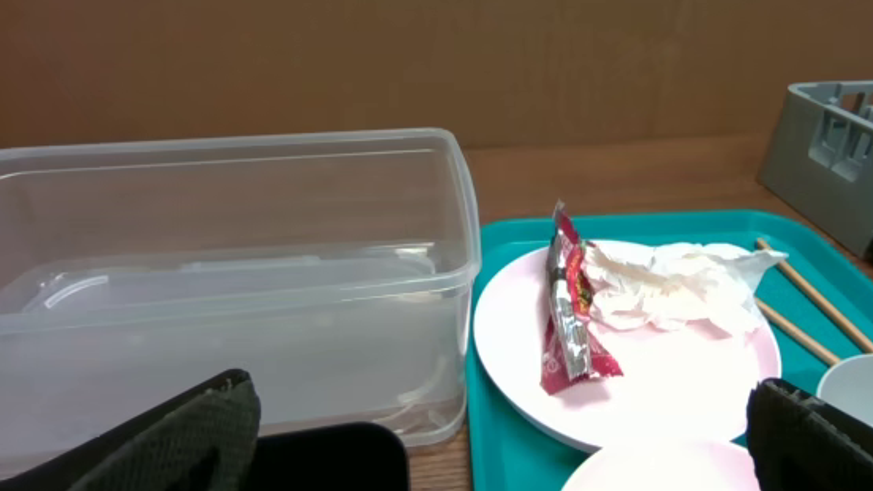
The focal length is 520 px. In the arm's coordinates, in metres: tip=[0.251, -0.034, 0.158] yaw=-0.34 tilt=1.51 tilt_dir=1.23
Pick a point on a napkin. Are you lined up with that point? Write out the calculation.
Napkin: pixel (671, 282)
Spot straight below the gripper: below the image
Error right in the image ≈ 0.115 m
Error up in the image ≈ 0.211 m
Image right, in the arm's axes = (cos(yaw), sin(yaw)) = (cos(-0.34), sin(-0.34)) = (0.943, -0.333)
Image up, in the arm's axes = (-sin(yaw), cos(yaw)) = (0.333, 0.943)
Move = error right × image right + error up × image up = 0.115 × (0.943, -0.333) + 0.211 × (0.333, 0.943) = (0.179, 0.161) m
Target = tip + move = (0.251, -0.034) + (0.179, 0.161) = (0.430, 0.127) m
Length of the move = √(0.179² + 0.161²) = 0.241 m
Lined up (within 0.02 m)? 0.241 ≥ 0.02, so no
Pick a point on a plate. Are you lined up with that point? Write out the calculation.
Plate: pixel (712, 390)
Spot straight below the gripper: below the image
Error right in the image ≈ 0.127 m
Error up in the image ≈ 0.147 m
Image right, in the arm's axes = (cos(yaw), sin(yaw)) = (cos(-0.34), sin(-0.34)) = (0.943, -0.333)
Image up, in the arm's axes = (-sin(yaw), cos(yaw)) = (0.333, 0.943)
Move = error right × image right + error up × image up = 0.127 × (0.943, -0.333) + 0.147 × (0.333, 0.943) = (0.169, 0.096) m
Target = tip + move = (0.251, -0.034) + (0.169, 0.096) = (0.420, 0.062) m
Length of the move = √(0.169² + 0.096²) = 0.194 m
Lined up (within 0.02 m)? 0.194 ≥ 0.02, so no
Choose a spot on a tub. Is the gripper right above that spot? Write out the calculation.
Tub: pixel (236, 279)
Spot straight below the gripper: below the image
Error right in the image ≈ -0.198 m
Error up in the image ≈ 0.246 m
Image right, in the arm's axes = (cos(yaw), sin(yaw)) = (cos(-0.34), sin(-0.34)) = (0.943, -0.333)
Image up, in the arm's axes = (-sin(yaw), cos(yaw)) = (0.333, 0.943)
Move = error right × image right + error up × image up = -0.198 × (0.943, -0.333) + 0.246 × (0.333, 0.943) = (-0.105, 0.298) m
Target = tip + move = (0.251, -0.034) + (-0.105, 0.298) = (0.146, 0.264) m
Length of the move = √((-0.105)² + 0.298²) = 0.316 m
Lined up (within 0.02 m)? 0.316 ≥ 0.02, so no
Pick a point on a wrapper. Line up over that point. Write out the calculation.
Wrapper: pixel (570, 319)
Spot straight below the gripper: below the image
Error right in the image ≈ 0.042 m
Error up in the image ≈ 0.169 m
Image right, in the arm's axes = (cos(yaw), sin(yaw)) = (cos(-0.34), sin(-0.34)) = (0.943, -0.333)
Image up, in the arm's axes = (-sin(yaw), cos(yaw)) = (0.333, 0.943)
Move = error right × image right + error up × image up = 0.042 × (0.943, -0.333) + 0.169 × (0.333, 0.943) = (0.096, 0.145) m
Target = tip + move = (0.251, -0.034) + (0.096, 0.145) = (0.347, 0.111) m
Length of the move = √(0.096² + 0.145²) = 0.174 m
Lined up already (within 0.02 m)? 0.174 ≥ 0.02, so no
